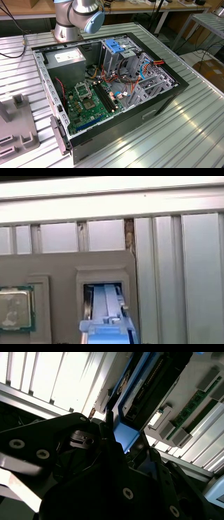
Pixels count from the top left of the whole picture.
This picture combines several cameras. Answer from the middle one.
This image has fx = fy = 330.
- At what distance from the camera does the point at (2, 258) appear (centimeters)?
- About 27.4 centimetres
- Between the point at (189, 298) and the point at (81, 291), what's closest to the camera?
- The point at (81, 291)
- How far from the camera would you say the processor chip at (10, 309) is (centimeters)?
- About 26.6 centimetres
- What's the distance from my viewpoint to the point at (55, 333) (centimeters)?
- About 28.1 centimetres
